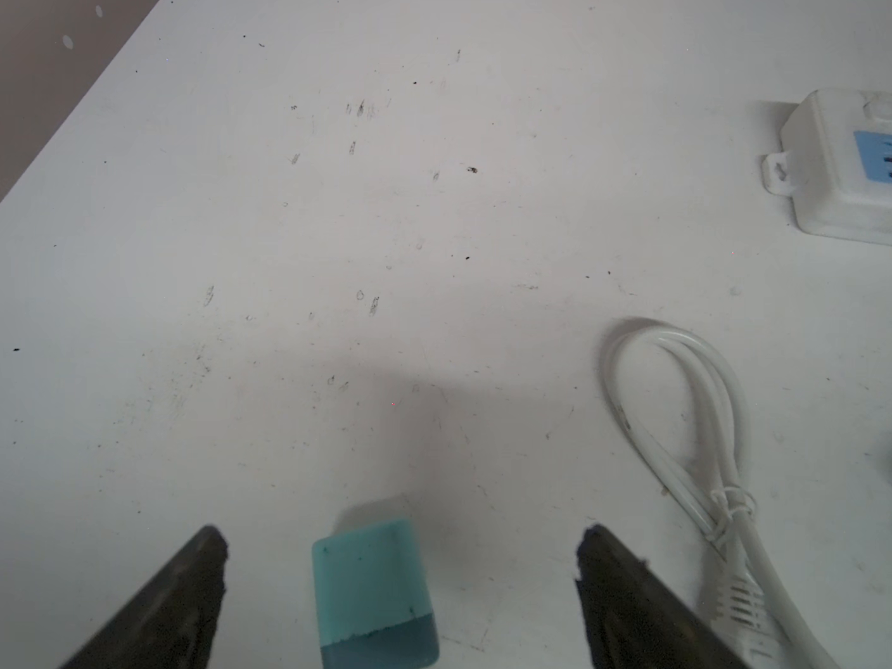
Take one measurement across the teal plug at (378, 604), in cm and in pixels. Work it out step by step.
Actual size ≈ 4.1 cm
Endpoints: (317, 615), (429, 596)
Size in the image = sqrt((429 - 317)^2 + (615 - 596)^2) = 114 px
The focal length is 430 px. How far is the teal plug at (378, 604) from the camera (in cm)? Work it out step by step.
Depth = focal length * actual size / size in the image = 430 * 4.1 / 114 = 15.5 cm
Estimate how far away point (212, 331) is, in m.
0.242
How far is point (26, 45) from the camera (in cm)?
37.2
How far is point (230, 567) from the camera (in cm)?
18.7
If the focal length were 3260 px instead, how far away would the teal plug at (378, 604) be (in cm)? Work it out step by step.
Depth = focal length * actual size / size in the image = 3260 * 4.1 / 114 = 117.2 cm
